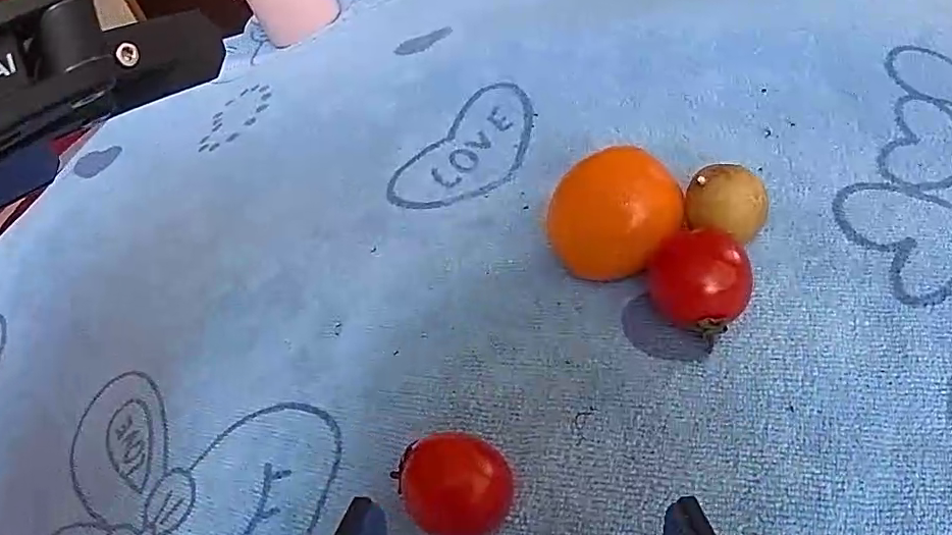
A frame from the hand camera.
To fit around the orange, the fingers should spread 4.0 centimetres.
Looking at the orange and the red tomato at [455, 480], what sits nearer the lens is the red tomato.
